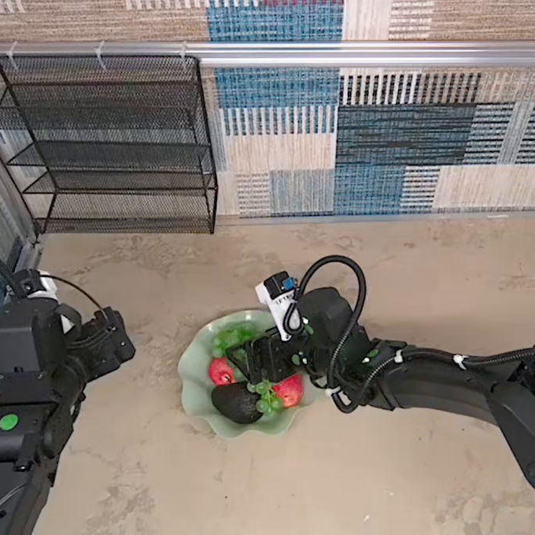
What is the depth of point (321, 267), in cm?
82.9
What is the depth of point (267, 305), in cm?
84.9
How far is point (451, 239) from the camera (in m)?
1.202
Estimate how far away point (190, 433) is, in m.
0.940
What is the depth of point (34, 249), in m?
1.241
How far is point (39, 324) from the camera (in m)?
0.559
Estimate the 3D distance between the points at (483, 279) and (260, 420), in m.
0.512
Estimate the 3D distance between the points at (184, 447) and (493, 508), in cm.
47.1
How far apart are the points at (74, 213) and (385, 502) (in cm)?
83.7
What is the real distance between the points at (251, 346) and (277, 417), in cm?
15.7
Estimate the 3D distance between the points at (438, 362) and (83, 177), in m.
0.839
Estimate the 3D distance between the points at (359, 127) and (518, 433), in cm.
72.4
